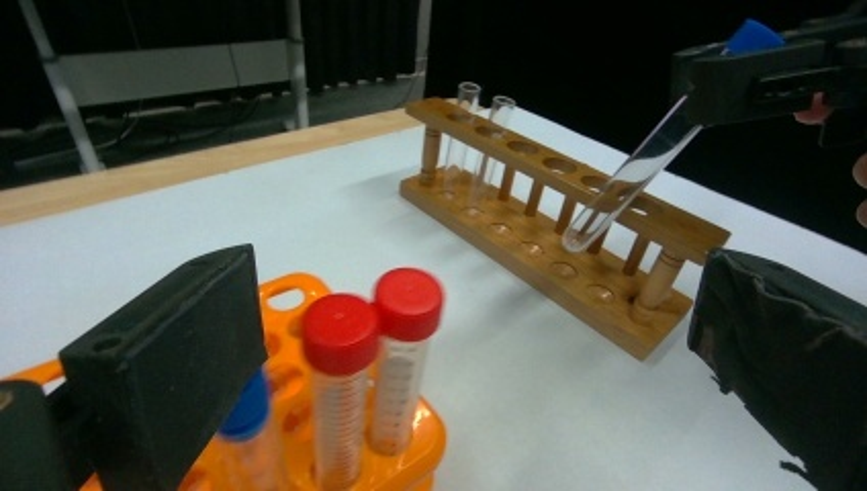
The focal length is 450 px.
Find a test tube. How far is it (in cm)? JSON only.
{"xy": [407, 291], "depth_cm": 12.7}
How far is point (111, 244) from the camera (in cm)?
31.1
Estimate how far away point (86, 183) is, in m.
0.405
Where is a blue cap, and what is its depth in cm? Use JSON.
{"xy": [248, 416], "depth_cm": 9.9}
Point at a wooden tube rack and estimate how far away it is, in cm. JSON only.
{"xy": [624, 299], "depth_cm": 29.8}
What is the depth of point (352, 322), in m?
0.115
